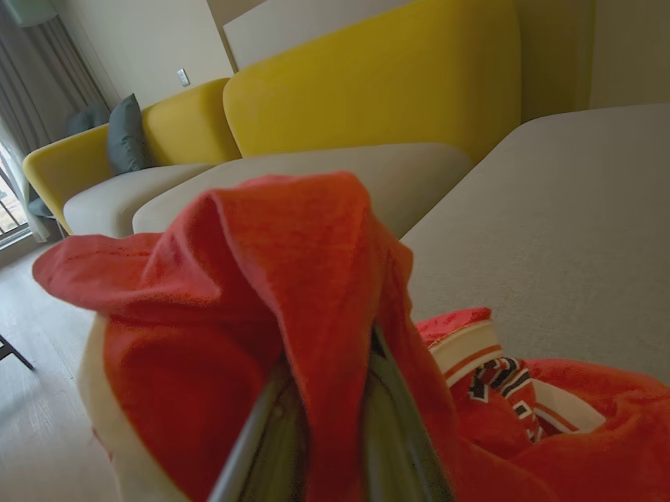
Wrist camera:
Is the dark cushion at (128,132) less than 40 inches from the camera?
No.
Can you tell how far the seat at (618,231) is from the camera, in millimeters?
357 millimeters.
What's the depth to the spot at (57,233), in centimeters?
249.5 centimeters.
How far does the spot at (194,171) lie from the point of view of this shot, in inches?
55.5 inches.
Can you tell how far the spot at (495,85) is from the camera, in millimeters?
792 millimeters.
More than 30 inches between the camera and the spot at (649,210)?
No.
